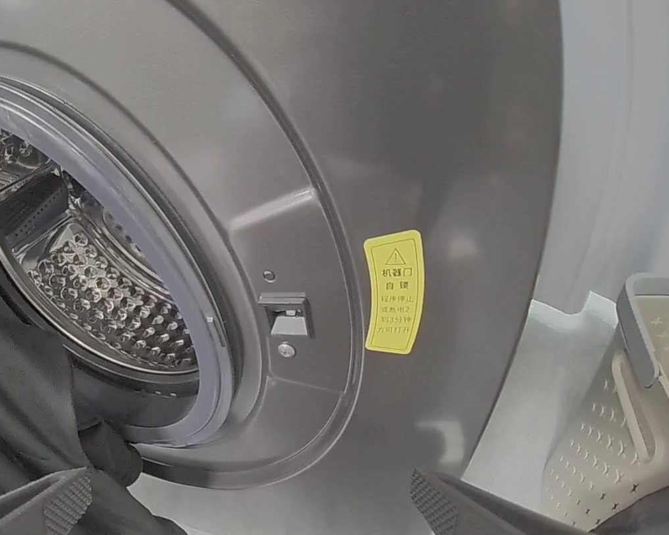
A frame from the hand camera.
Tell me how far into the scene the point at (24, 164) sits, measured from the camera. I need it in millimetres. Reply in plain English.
It's 372 millimeters away.
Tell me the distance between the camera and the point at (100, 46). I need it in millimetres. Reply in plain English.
Maybe 92 millimeters.
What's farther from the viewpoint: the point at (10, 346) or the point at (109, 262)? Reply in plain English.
The point at (109, 262) is further away.
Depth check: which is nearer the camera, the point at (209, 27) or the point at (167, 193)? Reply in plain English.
Going with the point at (209, 27).
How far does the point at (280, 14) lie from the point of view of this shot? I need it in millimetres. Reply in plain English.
The camera is 83 millimeters from the point at (280, 14).
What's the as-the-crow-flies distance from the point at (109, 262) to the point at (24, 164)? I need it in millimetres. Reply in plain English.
About 215 millimeters apart.
